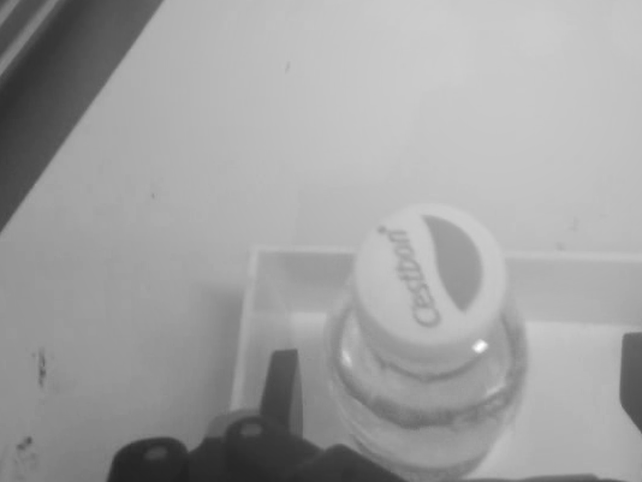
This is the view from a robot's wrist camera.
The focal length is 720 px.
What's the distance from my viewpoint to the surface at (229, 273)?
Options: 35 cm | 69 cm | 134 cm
35 cm
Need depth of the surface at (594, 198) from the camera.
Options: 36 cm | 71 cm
36 cm
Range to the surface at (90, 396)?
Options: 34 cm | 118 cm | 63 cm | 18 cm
34 cm
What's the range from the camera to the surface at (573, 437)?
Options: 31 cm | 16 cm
31 cm
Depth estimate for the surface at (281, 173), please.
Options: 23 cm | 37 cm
37 cm
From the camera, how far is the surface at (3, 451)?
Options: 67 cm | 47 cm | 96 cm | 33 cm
33 cm
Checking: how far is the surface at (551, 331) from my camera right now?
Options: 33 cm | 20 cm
33 cm
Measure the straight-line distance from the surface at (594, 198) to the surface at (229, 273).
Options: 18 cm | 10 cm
18 cm
